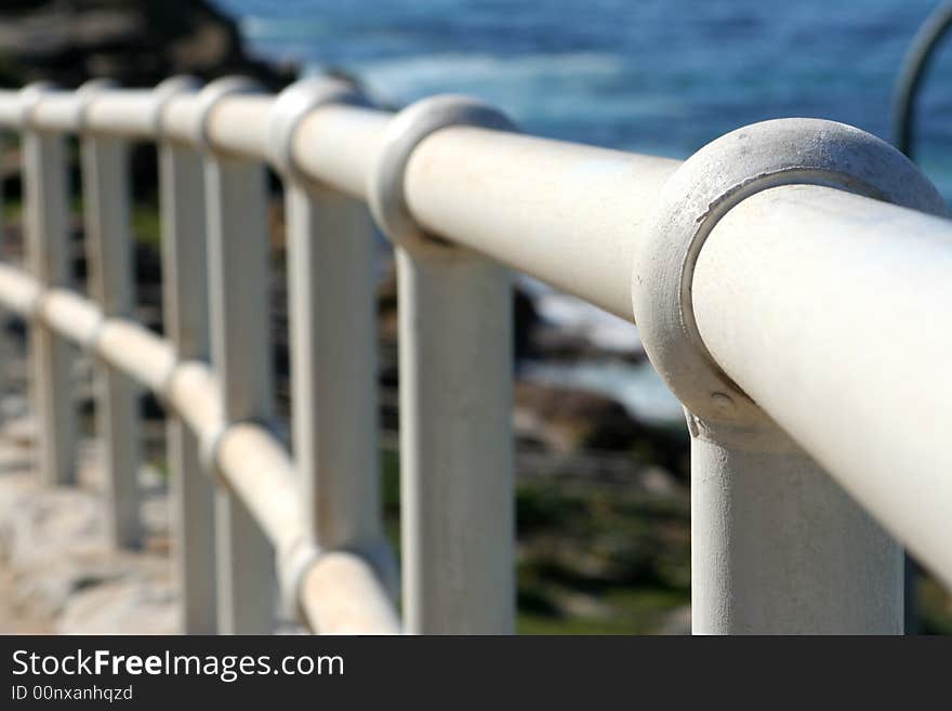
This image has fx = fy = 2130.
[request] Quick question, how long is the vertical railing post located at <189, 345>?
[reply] 0.95 metres
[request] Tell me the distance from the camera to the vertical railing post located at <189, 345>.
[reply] 3.67 metres
